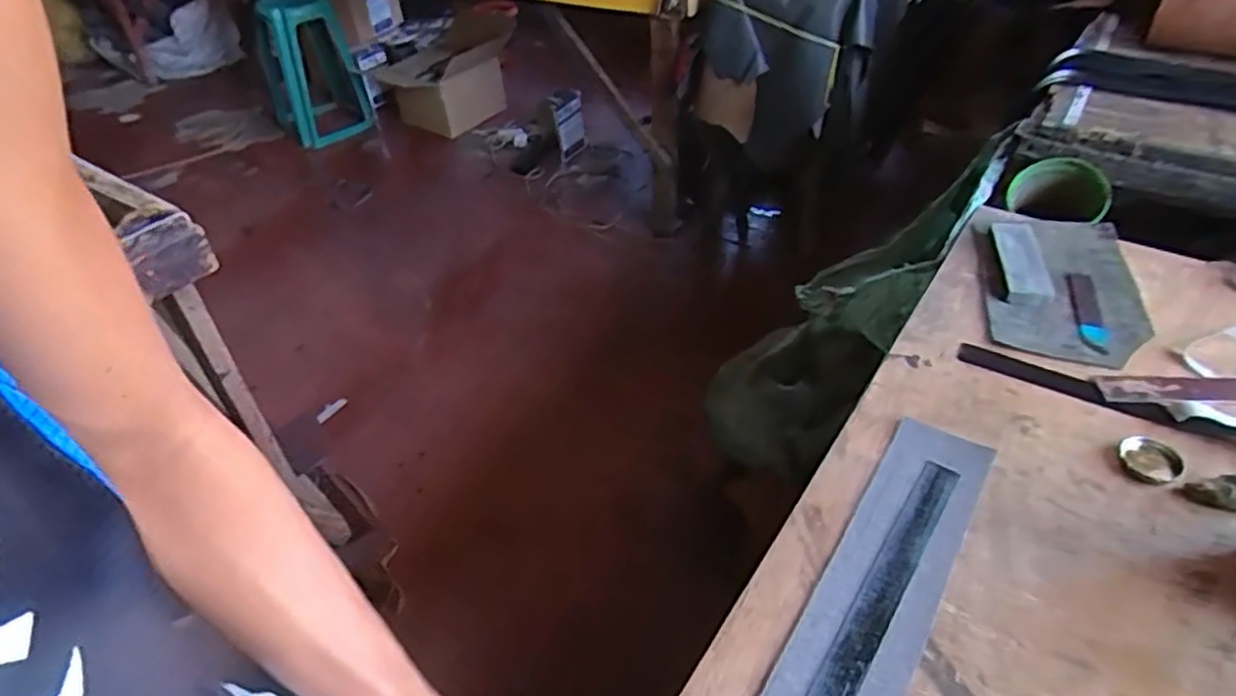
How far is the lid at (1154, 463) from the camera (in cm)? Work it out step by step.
Endpoints: (1115, 446), (1182, 473)
Real size ≈ 6.5 cm
Size in the image = √((1182 - 1115)² + (473 - 446)²) = 72 px
Focal length ≈ 690 px
Distance = focal length · real size / size in the image = 690 · 6.5 / 72 = 62.3 cm
